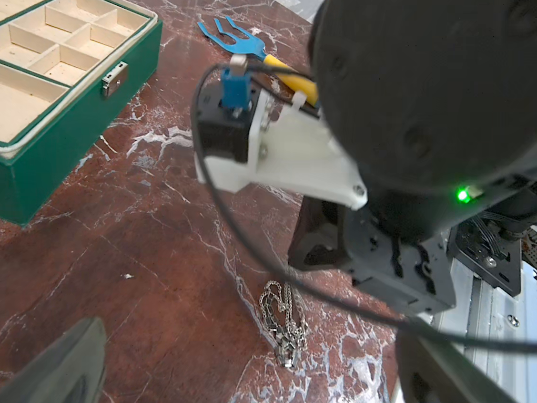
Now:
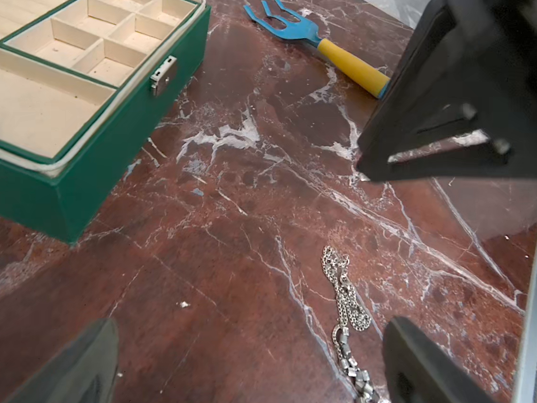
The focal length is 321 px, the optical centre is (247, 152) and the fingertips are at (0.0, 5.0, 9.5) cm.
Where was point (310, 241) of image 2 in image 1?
[245, 224]
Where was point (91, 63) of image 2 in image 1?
[46, 66]
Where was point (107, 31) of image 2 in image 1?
[63, 38]
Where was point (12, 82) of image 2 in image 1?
out of view
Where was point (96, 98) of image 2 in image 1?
[51, 96]
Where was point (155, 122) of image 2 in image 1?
[107, 121]
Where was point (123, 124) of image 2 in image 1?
[75, 118]
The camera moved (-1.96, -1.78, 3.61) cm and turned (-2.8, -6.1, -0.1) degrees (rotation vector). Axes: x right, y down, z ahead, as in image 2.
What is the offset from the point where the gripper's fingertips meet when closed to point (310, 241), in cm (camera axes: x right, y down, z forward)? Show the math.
Same point in image 1: (245, 224)
Lens distortion: small
Corrected for the turn = (245, 224) rotated by (2.8, 6.1, 0.1) degrees = (279, 208)
Parallax in y = 208 - 241 = -33 px
Pixels from centre = 208 - 152 = 56 px
Depth = (focal length * move down - pixels from centre * move ahead) / parallax = (321 * (-1.78) - 56 * 3.61) / (-33) = (-571.38 - 202.16) / (-33) = -773.54 / (-33) = 23.4 cm
Right of the camera ~ 4.5 cm
Down from the camera ~ 6.1 cm
Offset = (right, down, depth) - fingertips = (4.5, 6.1, 23.4) - (0.0, 5.0, 9.5) = (4.5, 1.1, 13.9) cm
Between the fingers? no
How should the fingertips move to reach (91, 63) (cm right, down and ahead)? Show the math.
Same point in image 1: (46, 66)
Lens distortion: small
Corrected for the turn = (46, 66) rotated by (2.8, 6.1, 0.1) degrees = (89, 54)
Parallax in y = 54 - 63 = -9 px, too small to triangulate
Depth ~ 23.9 cm
Right of the camera ~ -11.7 cm
Down from the camera ~ -6.2 cm
Offset = (right, down, depth) - fingertips = (-11.7, -6.2, 23.9) - (0.0, 5.0, 9.5) = (-11.7, -11.2, 14.4) cm
Between the fingers? no
